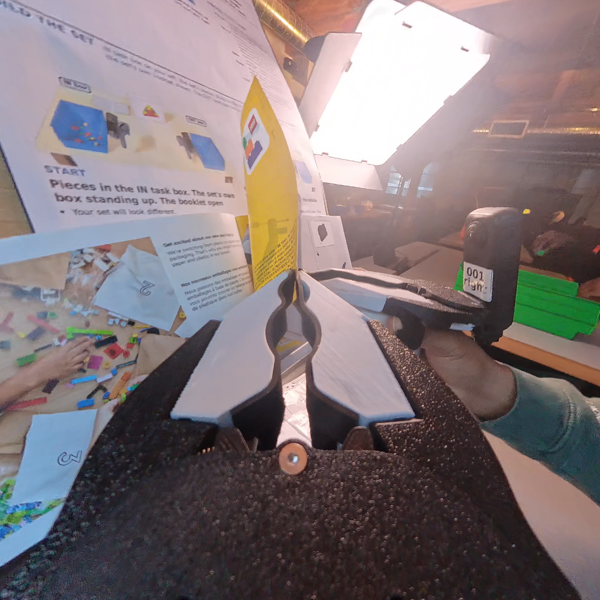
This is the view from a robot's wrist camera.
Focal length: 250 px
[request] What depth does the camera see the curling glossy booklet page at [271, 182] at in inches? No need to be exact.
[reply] 6 inches
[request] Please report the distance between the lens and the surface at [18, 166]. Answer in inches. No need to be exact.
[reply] 5 inches
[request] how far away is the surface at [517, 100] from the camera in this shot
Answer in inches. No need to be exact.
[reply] 148 inches
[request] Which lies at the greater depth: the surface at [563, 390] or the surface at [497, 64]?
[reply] The surface at [497, 64]
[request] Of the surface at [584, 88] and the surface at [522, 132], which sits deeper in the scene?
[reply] The surface at [522, 132]
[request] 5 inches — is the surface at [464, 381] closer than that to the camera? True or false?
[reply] False
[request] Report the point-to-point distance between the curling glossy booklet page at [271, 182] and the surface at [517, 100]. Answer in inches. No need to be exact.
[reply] 223 inches
